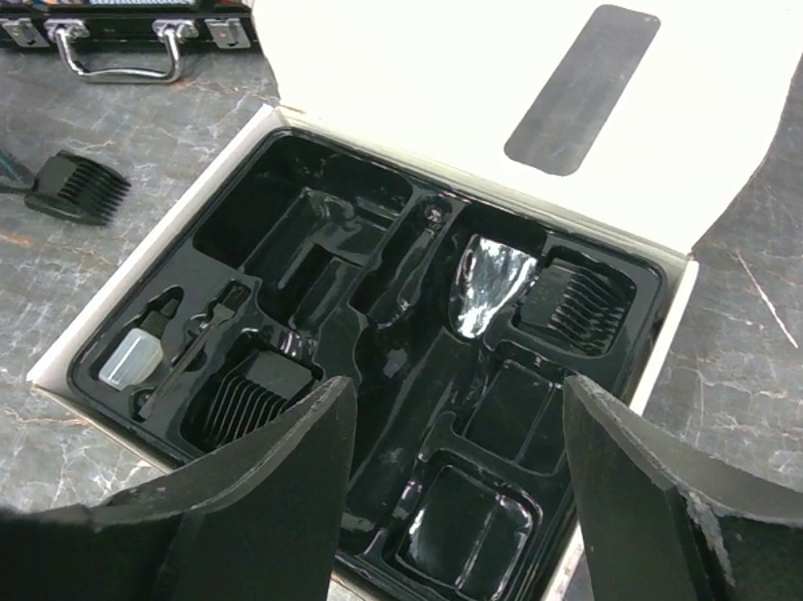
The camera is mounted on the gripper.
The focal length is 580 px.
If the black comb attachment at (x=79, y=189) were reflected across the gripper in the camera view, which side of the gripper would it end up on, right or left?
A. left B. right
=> B
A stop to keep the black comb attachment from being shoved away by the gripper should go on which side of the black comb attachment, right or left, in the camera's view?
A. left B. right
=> A
